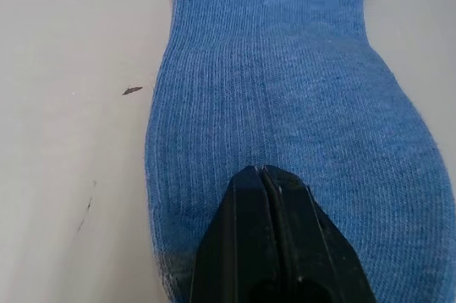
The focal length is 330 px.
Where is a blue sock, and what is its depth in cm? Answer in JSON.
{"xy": [274, 78], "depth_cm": 11.1}
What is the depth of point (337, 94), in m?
0.107
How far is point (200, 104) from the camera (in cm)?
10.4
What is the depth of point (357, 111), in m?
0.103
